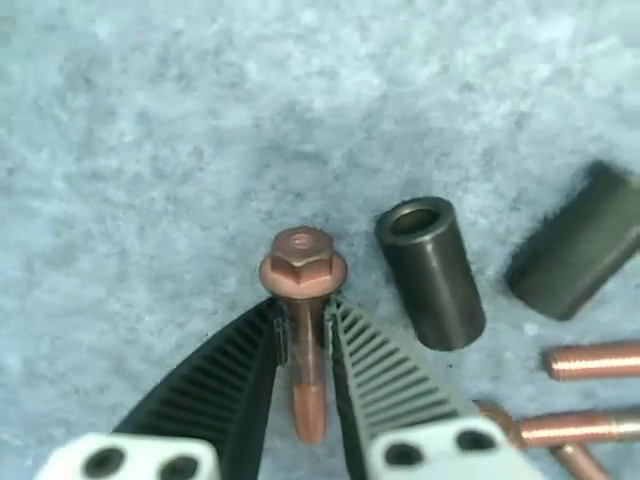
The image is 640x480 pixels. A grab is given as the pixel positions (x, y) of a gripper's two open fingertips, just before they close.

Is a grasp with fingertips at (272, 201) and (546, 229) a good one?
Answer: No

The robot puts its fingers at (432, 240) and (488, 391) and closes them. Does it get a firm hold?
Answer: No

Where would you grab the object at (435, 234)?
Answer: [[363, 122], [478, 371]]

